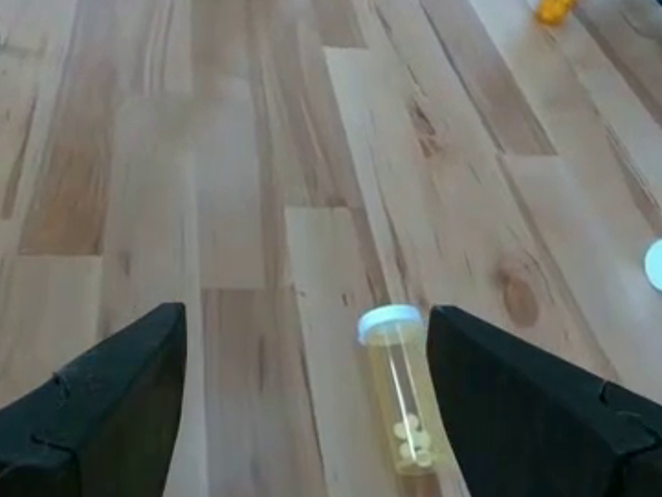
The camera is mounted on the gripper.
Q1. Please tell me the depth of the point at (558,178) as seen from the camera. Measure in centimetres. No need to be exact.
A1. 36 centimetres or so.

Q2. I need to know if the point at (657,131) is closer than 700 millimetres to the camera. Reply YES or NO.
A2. YES

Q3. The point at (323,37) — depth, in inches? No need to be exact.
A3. Maybe 16 inches.

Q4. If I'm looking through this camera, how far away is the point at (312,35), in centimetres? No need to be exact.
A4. 40 centimetres, roughly.

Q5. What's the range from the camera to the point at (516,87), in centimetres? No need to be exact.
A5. It's roughly 41 centimetres from the lens.

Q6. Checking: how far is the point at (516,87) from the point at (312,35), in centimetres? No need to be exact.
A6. They're about 14 centimetres apart.

